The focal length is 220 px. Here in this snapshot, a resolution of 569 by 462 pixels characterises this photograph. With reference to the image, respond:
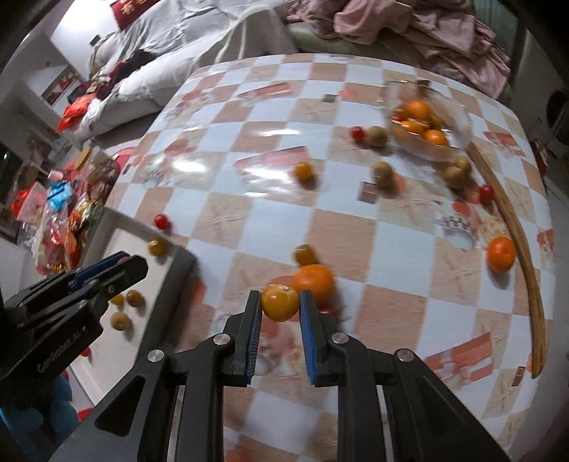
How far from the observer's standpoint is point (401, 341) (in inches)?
6.30

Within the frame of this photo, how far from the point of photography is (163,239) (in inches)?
9.33

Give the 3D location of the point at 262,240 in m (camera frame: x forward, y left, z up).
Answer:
(0.223, 0.017, 0.002)

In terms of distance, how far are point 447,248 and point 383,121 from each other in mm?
184

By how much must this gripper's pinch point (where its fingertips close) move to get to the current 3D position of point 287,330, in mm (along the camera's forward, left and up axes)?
(59, -6, -44)

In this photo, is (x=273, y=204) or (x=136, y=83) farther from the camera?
(x=136, y=83)

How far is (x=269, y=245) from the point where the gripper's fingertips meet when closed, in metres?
0.096

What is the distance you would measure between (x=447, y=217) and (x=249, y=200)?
0.731 feet

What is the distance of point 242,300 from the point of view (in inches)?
8.16

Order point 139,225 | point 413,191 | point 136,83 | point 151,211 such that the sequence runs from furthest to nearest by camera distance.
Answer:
point 136,83, point 151,211, point 139,225, point 413,191

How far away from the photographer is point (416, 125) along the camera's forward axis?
0.188 m

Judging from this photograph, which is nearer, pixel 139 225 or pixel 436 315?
pixel 436 315

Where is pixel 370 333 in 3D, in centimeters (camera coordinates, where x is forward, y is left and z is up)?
(17.0, -8.1, -8.1)

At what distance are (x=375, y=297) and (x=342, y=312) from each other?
3.3 cm

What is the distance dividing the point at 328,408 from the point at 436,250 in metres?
0.184

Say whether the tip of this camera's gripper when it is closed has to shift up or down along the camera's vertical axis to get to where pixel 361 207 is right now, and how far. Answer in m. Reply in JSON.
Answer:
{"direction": "up", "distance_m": 0.072}

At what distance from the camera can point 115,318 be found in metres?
0.203

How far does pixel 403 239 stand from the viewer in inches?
7.43

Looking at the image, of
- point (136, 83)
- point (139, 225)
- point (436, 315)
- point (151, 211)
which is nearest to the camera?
point (436, 315)

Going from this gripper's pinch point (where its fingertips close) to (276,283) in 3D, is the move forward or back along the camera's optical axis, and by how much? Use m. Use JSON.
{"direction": "forward", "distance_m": 0.076}

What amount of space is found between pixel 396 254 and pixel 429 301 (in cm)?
5.7

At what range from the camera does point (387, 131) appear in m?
0.211

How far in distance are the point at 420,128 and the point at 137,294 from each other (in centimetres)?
38.5

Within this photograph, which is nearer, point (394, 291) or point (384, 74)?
point (394, 291)

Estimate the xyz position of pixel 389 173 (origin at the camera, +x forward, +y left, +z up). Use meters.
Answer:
(0.192, -0.110, 0.069)

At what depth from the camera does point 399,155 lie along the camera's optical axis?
0.713 feet

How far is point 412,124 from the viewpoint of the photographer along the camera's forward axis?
18.9cm
